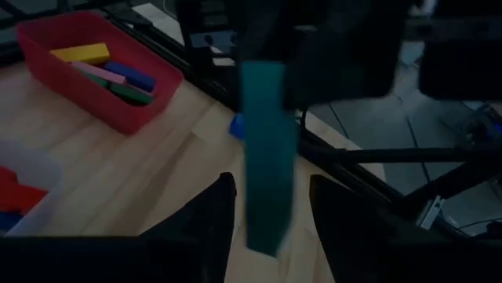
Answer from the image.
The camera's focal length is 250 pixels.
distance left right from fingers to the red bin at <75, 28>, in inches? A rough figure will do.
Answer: Left 11in.
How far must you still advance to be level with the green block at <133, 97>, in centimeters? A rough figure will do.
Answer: 29cm.
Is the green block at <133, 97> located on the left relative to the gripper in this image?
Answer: Yes.
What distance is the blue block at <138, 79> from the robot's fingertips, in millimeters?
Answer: 372mm.
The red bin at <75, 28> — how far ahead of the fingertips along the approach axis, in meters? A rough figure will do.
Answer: 0.33m.
